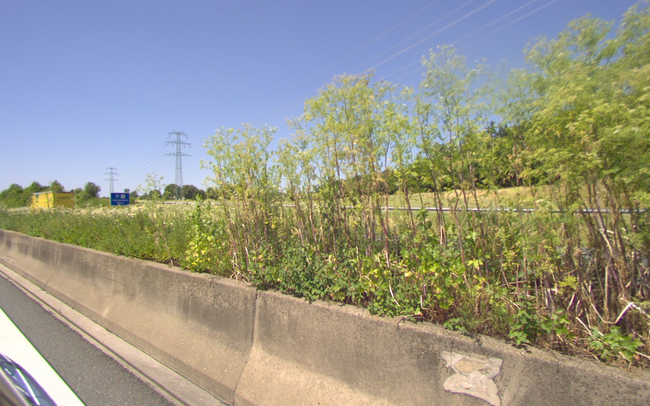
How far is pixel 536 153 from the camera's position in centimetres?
226

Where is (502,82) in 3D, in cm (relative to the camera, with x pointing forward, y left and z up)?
(241, -116, 76)

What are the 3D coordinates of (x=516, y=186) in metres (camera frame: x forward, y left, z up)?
(2.57, -1.32, 0.11)

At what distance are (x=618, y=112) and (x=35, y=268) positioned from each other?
31.9 ft

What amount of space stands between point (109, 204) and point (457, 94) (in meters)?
78.6

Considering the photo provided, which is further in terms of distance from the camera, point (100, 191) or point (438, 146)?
point (100, 191)

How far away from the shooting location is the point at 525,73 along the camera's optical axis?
2392mm

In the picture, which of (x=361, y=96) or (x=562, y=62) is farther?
(x=361, y=96)

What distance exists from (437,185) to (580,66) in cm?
108

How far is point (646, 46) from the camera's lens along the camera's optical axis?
7.51ft

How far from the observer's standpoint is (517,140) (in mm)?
2297

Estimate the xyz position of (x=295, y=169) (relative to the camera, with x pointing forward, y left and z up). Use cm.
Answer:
(338, 28, 31)

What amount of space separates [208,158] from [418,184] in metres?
2.13

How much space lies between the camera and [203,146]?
3594 millimetres

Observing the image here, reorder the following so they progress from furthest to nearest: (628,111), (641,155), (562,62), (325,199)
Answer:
(325,199)
(562,62)
(641,155)
(628,111)

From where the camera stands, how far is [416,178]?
8.41ft

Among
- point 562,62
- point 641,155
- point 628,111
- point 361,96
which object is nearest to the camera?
point 628,111

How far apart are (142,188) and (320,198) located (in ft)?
9.24

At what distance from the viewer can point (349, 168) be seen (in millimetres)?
2897

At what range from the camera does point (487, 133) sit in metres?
2.18

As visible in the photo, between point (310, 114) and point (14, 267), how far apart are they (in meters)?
9.30

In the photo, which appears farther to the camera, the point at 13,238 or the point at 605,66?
the point at 13,238

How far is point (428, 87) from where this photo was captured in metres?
2.21
